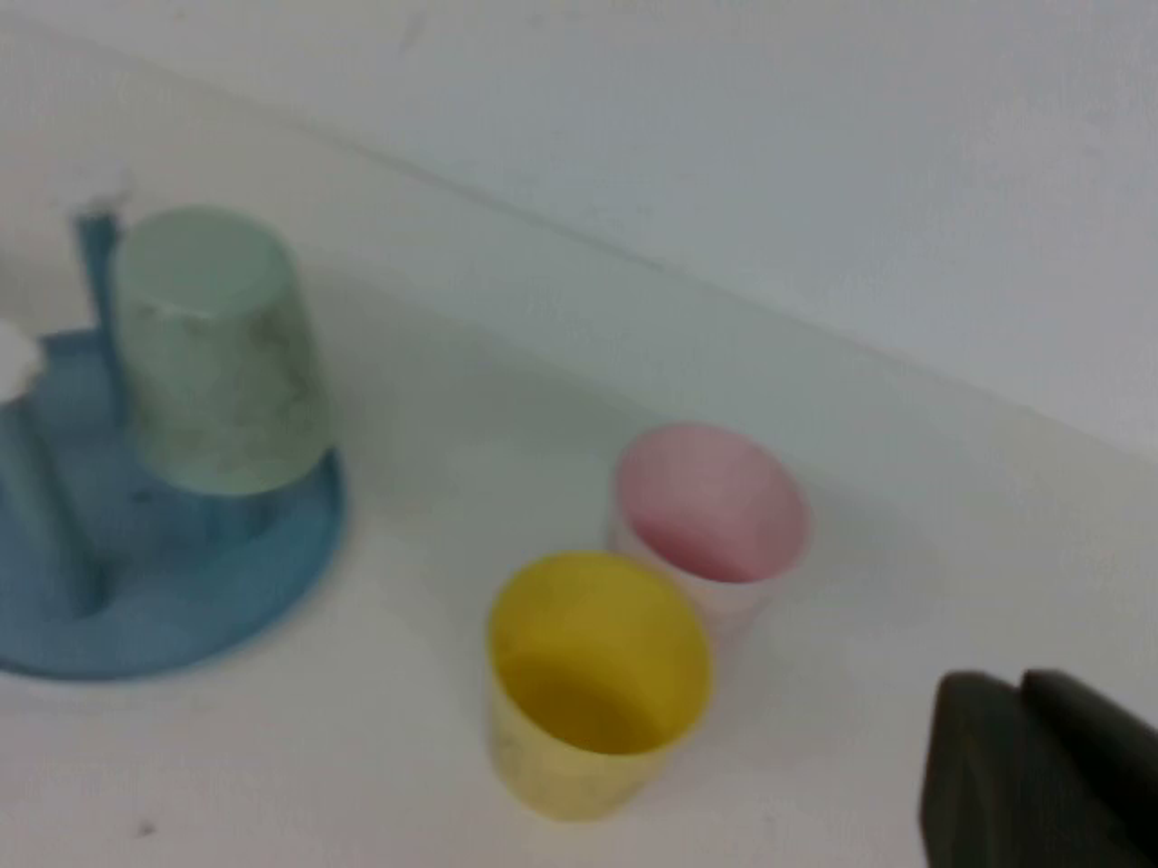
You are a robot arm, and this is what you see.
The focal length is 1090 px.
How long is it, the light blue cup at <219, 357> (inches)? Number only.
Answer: 4.0
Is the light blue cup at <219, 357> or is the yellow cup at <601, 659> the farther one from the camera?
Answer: yellow cup
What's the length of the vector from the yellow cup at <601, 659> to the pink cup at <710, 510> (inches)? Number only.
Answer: 3.2
